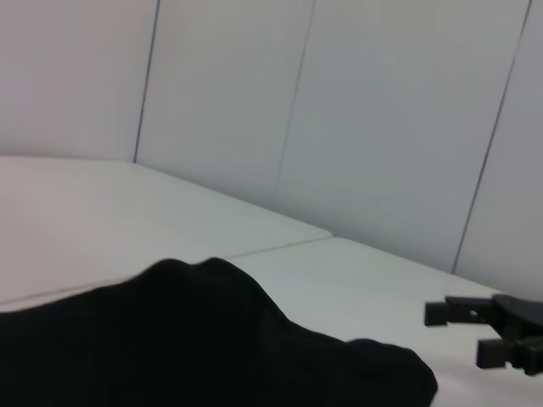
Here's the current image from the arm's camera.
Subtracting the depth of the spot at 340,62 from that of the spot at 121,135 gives 228 millimeters.
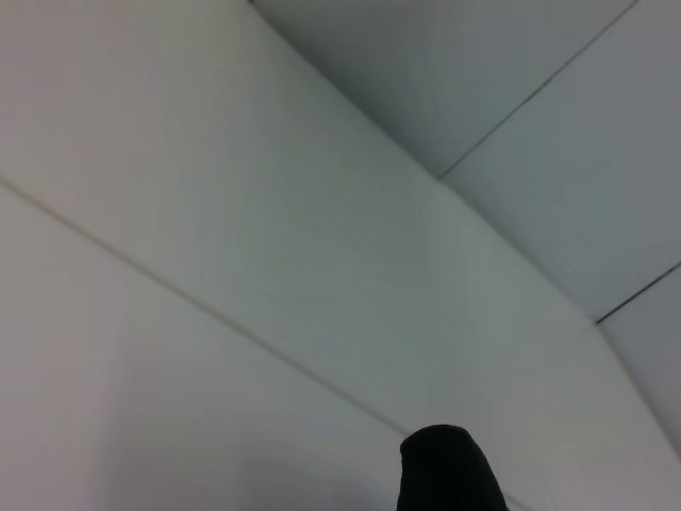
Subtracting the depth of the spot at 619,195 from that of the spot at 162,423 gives -758 millimeters.
